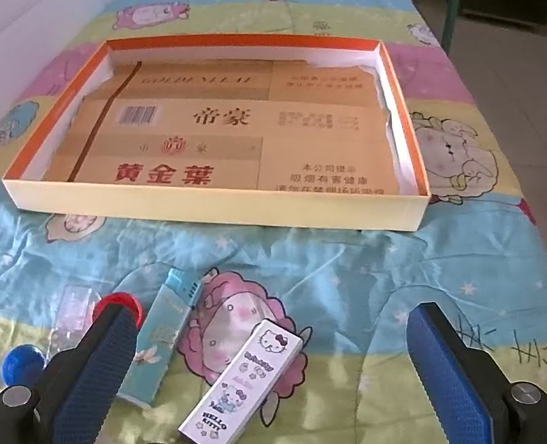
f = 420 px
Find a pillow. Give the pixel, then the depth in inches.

No pillow in view.

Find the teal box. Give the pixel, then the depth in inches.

(164, 336), 8.5 inches

